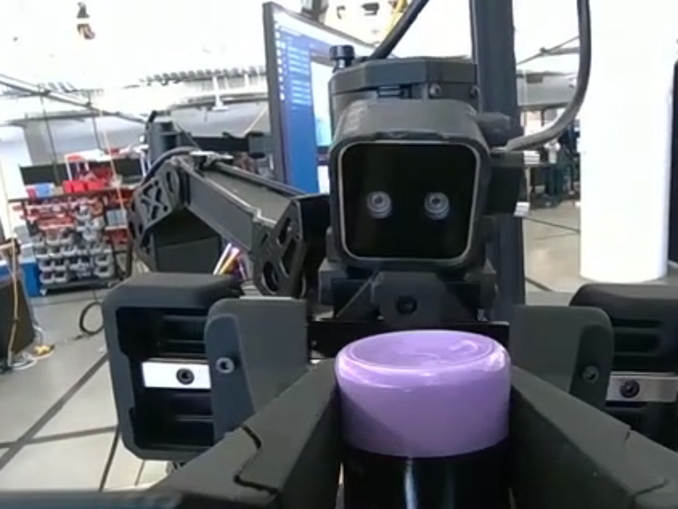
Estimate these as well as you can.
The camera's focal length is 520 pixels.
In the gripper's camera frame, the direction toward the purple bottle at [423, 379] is up.
